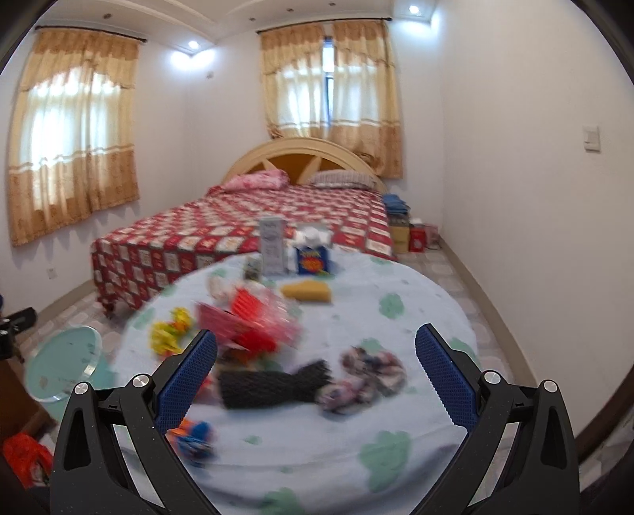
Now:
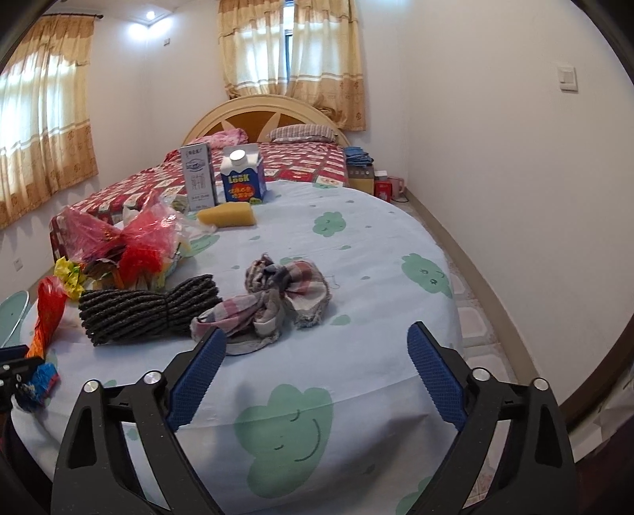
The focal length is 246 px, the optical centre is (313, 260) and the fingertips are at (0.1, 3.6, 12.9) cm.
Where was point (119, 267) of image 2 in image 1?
[249, 352]
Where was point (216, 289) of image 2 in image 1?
[330, 371]
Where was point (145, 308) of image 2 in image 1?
[283, 386]
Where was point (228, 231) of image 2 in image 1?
[309, 306]
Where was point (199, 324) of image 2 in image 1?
[331, 399]
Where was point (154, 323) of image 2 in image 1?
[286, 395]
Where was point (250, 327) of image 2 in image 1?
[356, 397]
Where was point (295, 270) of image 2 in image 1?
[385, 360]
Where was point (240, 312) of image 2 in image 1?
[355, 390]
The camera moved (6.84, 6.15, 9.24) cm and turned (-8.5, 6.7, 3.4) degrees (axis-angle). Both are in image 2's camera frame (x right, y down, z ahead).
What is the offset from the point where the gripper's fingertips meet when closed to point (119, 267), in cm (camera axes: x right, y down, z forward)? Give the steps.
In image 1: (249, 352)
Lens distortion: too large to triangulate
Depth ≈ 16.1 cm
Right of the camera ≈ -16.6 cm
Down from the camera ≈ 0.6 cm
Offset = (right, down, depth) - fingertips = (-16.6, 0.6, 16.1) - (0.1, 3.6, 12.9) = (-16.7, -3.0, 3.2) cm
Would the fingertips close on that exact spot? no
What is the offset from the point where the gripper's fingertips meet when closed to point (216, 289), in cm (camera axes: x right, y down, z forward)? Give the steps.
In image 1: (330, 371)
Lens distortion: too large to triangulate
Depth ≈ 17.7 cm
Right of the camera ≈ -7.4 cm
Down from the camera ≈ 2.3 cm
Offset = (right, down, depth) - fingertips = (-7.4, 2.3, 17.7) - (0.1, 3.6, 12.9) = (-7.5, -1.3, 4.8) cm
Would the fingertips close on that exact spot? no
